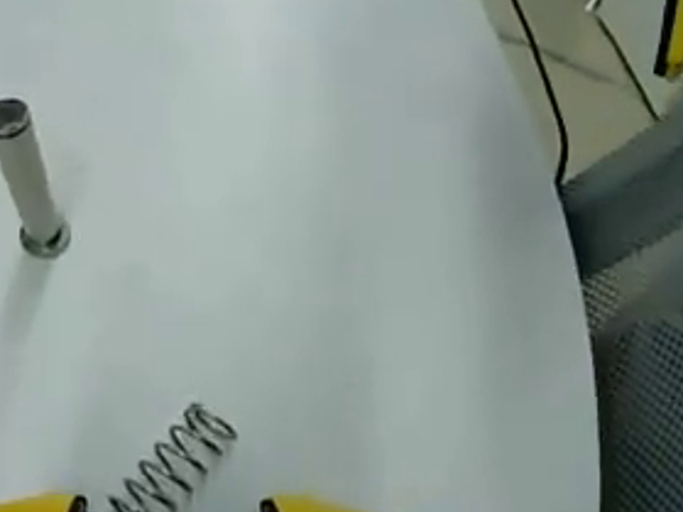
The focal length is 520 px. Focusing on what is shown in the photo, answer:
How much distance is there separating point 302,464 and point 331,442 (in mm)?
11

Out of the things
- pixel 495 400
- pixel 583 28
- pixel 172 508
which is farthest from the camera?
pixel 583 28

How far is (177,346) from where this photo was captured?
0.15 m

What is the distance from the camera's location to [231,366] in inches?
5.83

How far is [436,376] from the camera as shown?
16.8 cm

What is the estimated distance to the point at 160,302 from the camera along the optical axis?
15.1cm

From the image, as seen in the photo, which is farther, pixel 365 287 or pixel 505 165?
pixel 505 165

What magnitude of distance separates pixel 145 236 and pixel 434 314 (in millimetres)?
102

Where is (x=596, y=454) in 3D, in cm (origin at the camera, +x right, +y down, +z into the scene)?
(10.4, 7.2, 17.4)

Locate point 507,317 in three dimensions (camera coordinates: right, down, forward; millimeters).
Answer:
(64, 22, 190)

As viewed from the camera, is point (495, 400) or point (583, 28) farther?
point (583, 28)

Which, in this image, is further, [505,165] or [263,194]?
[505,165]

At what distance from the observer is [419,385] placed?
164mm

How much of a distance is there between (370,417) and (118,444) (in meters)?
0.07

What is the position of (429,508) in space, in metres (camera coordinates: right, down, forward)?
(0.031, 0.075, 0.145)

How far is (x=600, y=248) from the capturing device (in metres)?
0.24

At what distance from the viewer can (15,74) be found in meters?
0.18

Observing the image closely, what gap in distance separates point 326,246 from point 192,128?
69 mm

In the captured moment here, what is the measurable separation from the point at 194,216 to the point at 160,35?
0.10 metres

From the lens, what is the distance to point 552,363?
18.6 centimetres

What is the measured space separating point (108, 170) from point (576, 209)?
21.5cm

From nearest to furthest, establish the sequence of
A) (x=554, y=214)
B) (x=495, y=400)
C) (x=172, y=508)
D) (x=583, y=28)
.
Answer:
(x=172, y=508) < (x=495, y=400) < (x=554, y=214) < (x=583, y=28)

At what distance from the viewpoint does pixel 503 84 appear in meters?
0.27
